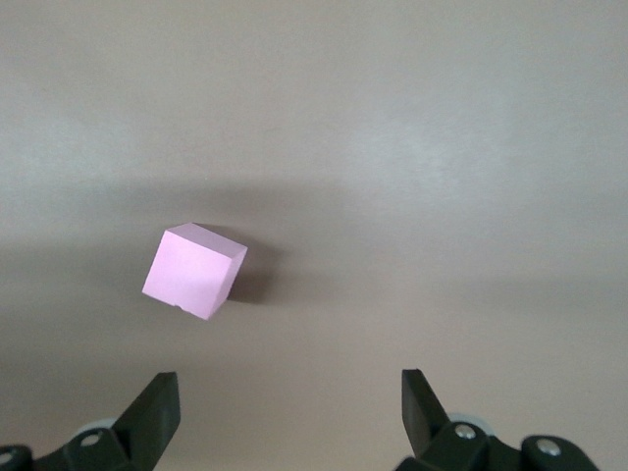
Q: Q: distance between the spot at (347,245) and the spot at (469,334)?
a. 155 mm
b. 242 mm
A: a
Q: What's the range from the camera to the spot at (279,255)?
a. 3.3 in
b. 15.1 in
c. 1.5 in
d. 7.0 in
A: b
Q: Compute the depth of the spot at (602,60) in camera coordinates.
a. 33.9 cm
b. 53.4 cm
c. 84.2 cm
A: a
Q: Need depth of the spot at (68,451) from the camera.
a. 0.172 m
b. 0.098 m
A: b
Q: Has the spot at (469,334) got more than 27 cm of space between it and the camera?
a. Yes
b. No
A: a
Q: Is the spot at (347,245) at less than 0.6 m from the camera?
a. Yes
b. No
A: a
